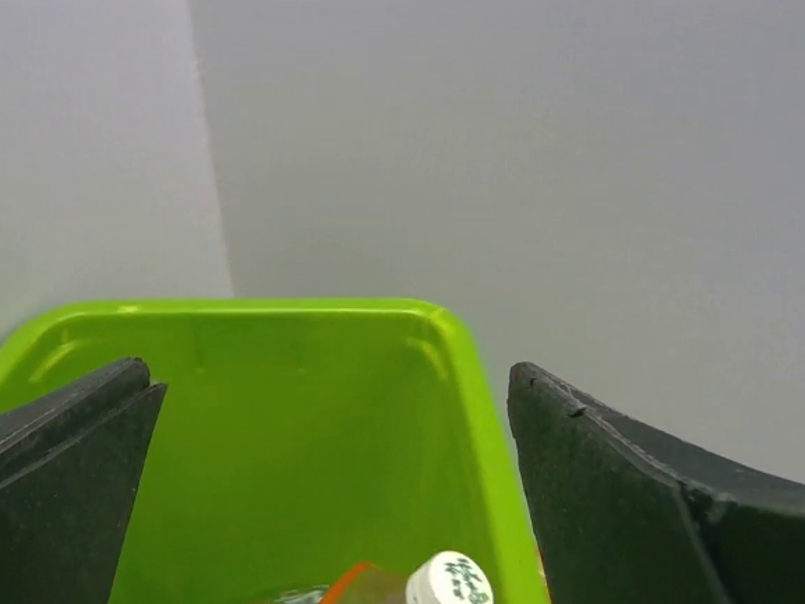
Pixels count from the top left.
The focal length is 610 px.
Measured at the fingertips, my distance to the lime-green bin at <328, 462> is 0.339 meters.
The gap between the jaw tips and the bottle at <444, 601> is about 0.126 meters.
